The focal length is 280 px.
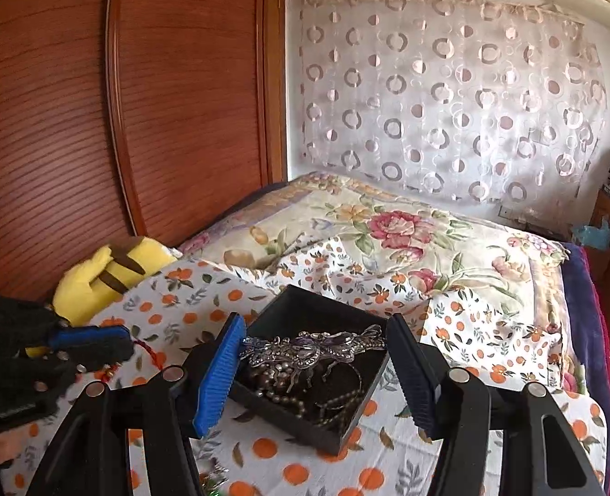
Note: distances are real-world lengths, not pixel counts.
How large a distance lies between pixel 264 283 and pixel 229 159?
672 millimetres

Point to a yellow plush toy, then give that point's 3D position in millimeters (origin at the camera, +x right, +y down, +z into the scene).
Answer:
(106, 270), at (-457, 50, 531)

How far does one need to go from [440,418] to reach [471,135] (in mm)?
1982

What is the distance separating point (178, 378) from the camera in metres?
0.074

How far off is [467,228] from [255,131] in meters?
1.036

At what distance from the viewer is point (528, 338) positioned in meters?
0.521

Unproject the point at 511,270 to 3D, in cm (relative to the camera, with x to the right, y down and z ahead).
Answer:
(73.2, 7.8, 80.7)

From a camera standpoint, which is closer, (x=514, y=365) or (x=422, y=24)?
(x=514, y=365)

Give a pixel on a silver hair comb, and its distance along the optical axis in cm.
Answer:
(313, 348), 12.1 cm

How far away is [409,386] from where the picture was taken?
84mm

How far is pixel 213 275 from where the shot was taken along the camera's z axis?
0.416 meters

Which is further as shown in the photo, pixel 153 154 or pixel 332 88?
pixel 332 88

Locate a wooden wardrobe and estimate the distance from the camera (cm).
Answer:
(87, 122), 59.4 cm

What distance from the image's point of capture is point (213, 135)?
1.024m

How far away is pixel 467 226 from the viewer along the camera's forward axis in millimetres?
1061

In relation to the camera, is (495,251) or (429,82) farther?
(429,82)

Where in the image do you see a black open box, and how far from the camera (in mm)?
[298, 420], 178 mm

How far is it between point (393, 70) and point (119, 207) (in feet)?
5.960

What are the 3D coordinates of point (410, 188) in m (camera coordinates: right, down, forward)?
(0.777, -0.442, 1.954)

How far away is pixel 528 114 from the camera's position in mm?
1226

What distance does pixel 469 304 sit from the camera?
533 millimetres
